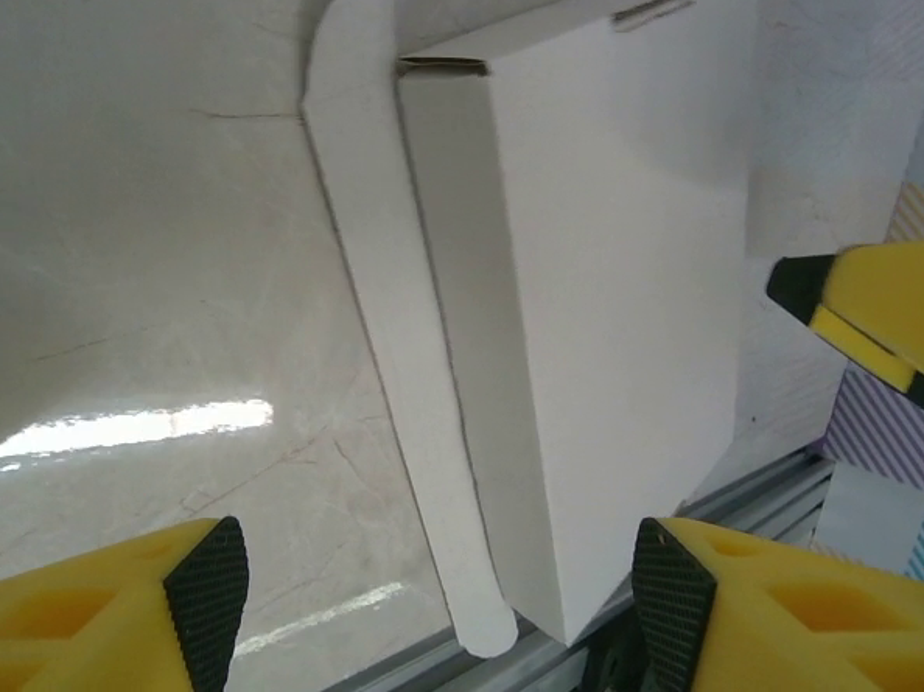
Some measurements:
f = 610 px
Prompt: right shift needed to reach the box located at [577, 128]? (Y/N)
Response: Y

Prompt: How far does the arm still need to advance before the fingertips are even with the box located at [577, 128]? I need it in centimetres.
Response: About 8.2 cm, forward only.

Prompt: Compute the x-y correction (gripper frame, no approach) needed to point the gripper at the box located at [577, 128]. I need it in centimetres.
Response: Move the gripper 3.4 cm right and 5.0 cm up.

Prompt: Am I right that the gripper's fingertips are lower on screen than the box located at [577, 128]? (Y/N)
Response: Y.

